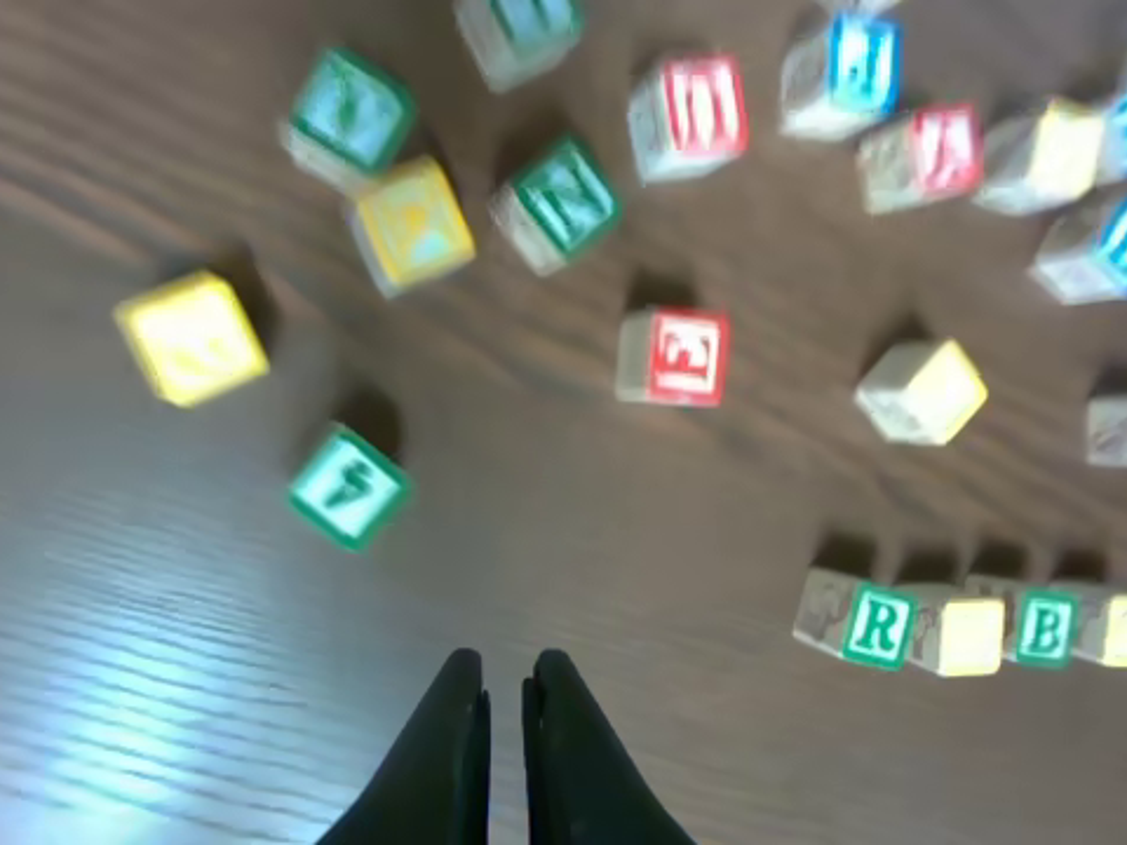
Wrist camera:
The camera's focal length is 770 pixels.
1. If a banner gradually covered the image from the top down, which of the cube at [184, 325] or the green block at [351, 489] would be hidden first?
the cube
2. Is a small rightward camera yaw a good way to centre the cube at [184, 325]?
no
